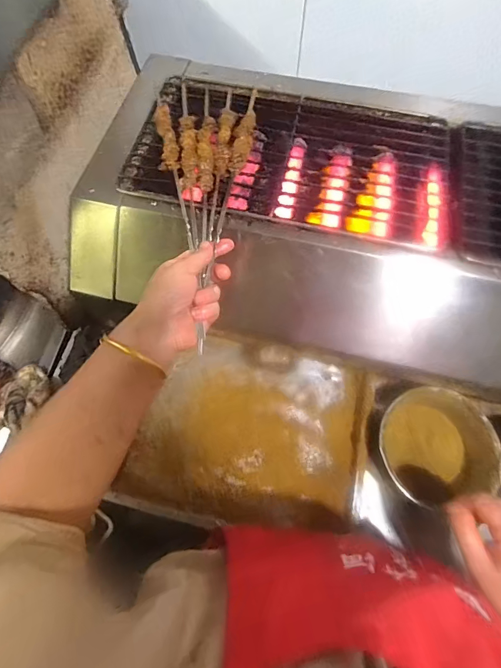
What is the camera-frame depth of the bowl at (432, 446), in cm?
55.6
